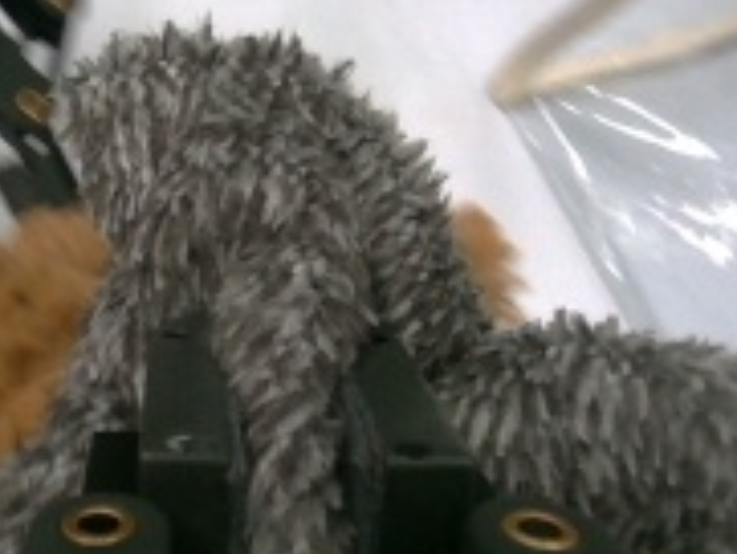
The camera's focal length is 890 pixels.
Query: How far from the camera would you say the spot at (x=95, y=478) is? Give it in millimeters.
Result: 80 mm
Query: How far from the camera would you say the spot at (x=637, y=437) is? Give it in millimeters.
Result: 103 mm
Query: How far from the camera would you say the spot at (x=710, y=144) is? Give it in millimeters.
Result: 321 mm
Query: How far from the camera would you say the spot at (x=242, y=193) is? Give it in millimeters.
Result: 124 mm
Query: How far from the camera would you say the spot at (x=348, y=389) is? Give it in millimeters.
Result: 92 mm
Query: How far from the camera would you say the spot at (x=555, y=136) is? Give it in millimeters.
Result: 314 mm
